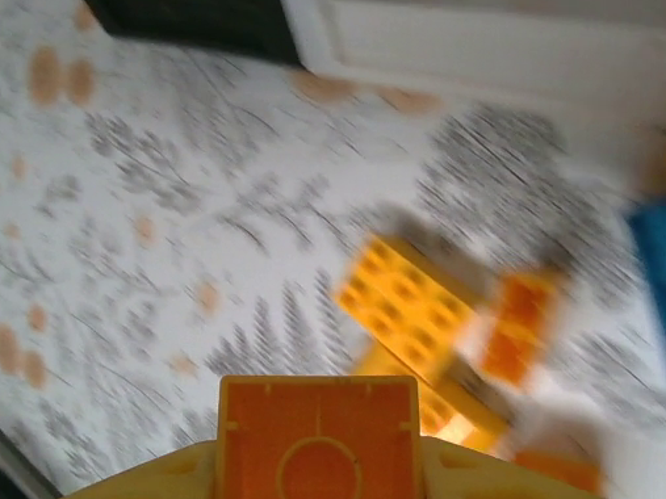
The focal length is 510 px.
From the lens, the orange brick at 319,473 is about 7.5 cm away.
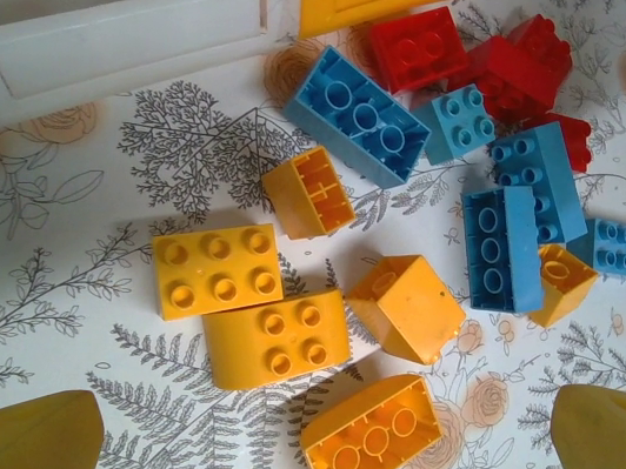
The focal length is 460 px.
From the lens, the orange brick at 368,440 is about 20.2 cm away.
